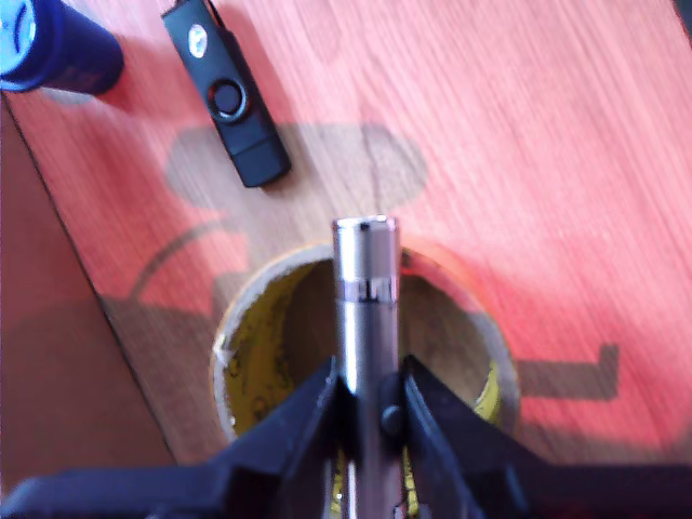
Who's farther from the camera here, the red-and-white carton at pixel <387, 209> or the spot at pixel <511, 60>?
Not visible.

I'm trying to figure out if the laser pointer at pixel <366, 287> or the spot at pixel <251, 148> is closer to the camera. Which?
laser pointer at pixel <366, 287>

